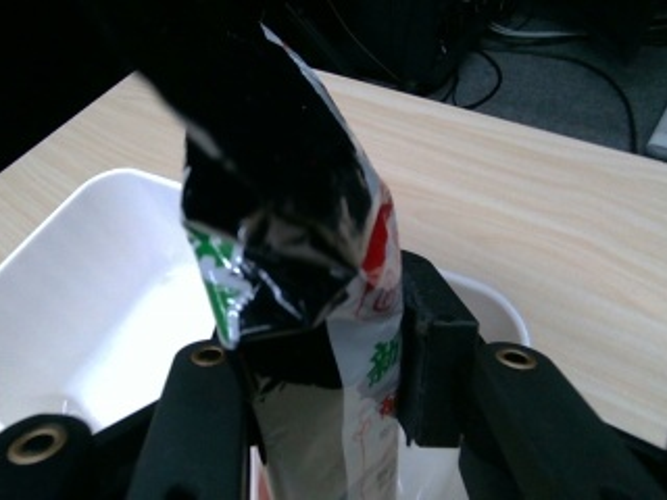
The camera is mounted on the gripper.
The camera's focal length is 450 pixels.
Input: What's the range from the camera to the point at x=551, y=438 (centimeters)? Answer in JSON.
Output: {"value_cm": 5.6}
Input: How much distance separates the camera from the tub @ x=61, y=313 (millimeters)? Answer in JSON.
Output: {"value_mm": 245}
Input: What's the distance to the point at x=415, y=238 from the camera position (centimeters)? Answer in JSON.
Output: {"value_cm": 30.2}
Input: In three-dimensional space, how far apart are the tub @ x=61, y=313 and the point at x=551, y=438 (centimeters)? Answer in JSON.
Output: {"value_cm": 26.2}
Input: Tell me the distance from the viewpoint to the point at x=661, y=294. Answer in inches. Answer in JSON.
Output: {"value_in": 10.2}
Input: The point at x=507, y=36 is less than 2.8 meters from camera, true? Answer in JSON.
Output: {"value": true}
